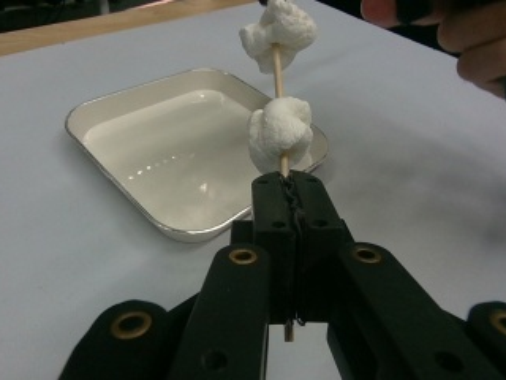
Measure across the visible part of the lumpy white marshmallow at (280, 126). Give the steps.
Actual size ≈ 2.2 cm
Endpoints: (280, 98), (280, 157)
Size in pixels = 157 - 98 = 59 px
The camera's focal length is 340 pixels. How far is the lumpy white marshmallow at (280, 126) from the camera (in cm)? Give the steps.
Distance = focal length · actual size / size in pixels = 340 · 2.2 / 59 = 12.7 cm
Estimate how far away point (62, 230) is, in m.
0.197
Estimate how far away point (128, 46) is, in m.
0.365
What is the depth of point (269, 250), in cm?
7.9
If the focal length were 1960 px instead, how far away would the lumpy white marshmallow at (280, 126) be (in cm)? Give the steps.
Distance = focal length · actual size / size in pixels = 1960 · 2.2 / 59 = 73.1 cm
